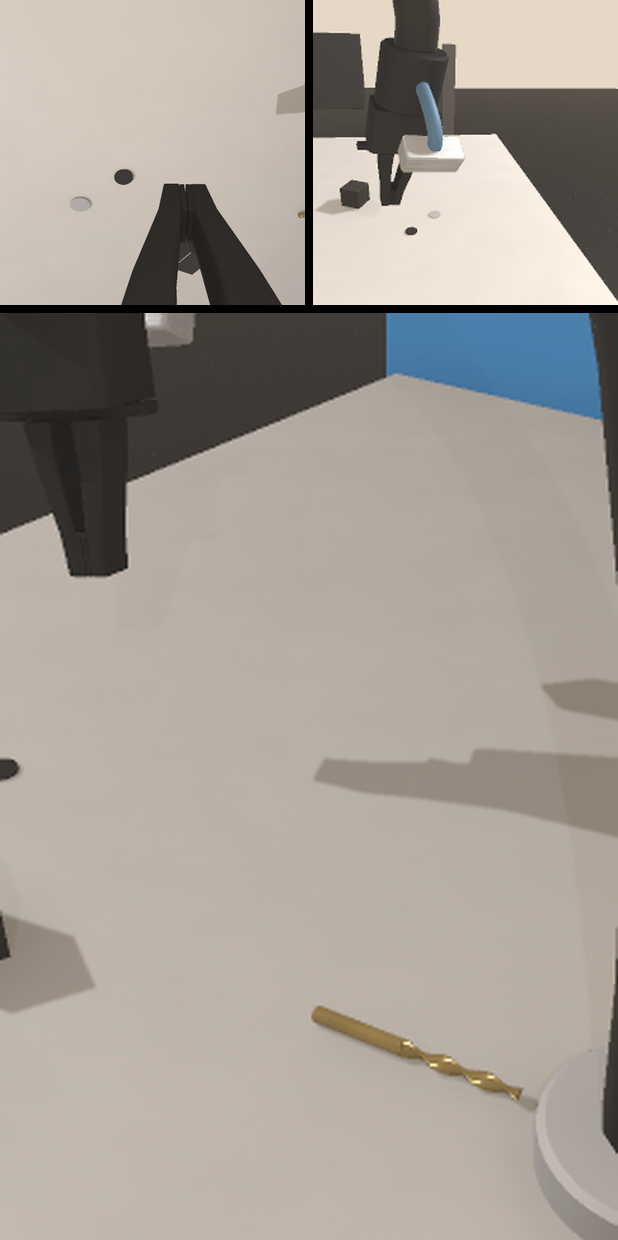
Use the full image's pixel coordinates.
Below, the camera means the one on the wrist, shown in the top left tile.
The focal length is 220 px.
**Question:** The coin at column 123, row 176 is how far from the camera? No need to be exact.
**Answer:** Depth: 0.23 m.

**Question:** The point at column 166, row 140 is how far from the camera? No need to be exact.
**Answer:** Depth: 0.22 m.

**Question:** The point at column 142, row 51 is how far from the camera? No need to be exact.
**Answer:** Depth: 0.17 m.

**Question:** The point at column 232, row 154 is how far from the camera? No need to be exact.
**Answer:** Depth: 0.24 m.

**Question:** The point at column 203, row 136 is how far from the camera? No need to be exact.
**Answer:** Depth: 0.22 m.

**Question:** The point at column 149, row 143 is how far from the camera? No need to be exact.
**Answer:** Depth: 0.22 m.

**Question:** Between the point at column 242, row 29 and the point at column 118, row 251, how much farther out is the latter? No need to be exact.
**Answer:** Around 0.13 m deeper.

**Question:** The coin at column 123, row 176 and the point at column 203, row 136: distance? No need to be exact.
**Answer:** I'd say 0.09 m.

